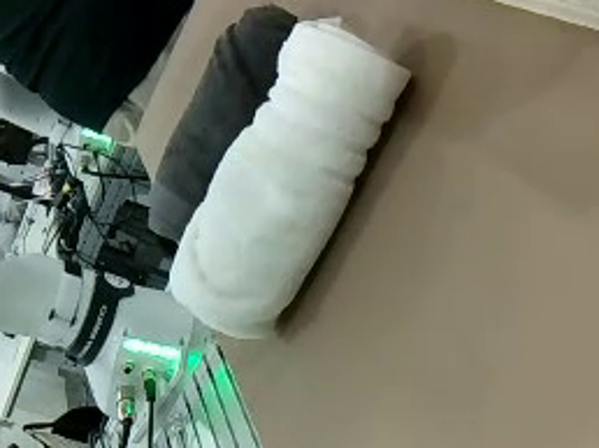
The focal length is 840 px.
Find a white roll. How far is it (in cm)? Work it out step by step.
Position in the image: (263, 226)
Opposite edges: (209, 323), (361, 40)
Span in the image = sqrt((361 - 209)**2 + (323 - 40)**2) = 321 px
Physical span ~ 20.6 cm
Distance from the camera = focal length * physical span / span in the image = 840 * 20.6 / 321 = 53.9 cm
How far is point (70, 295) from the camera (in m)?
1.069
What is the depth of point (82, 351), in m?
1.120
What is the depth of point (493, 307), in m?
0.380
